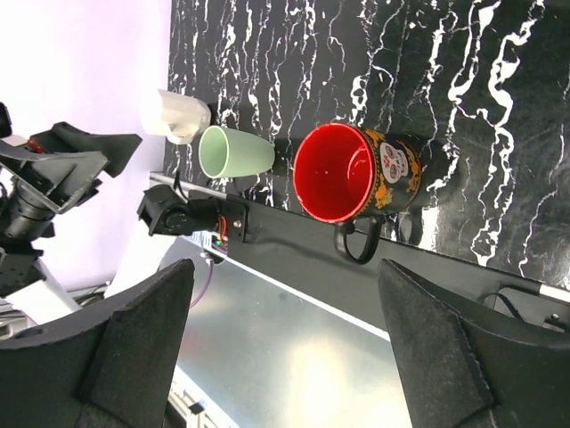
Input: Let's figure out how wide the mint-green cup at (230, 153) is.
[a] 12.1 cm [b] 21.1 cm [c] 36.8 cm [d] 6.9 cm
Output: d
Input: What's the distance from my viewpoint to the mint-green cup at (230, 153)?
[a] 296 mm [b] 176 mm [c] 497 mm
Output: c
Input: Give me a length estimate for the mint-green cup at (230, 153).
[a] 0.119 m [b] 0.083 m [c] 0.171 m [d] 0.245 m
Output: a
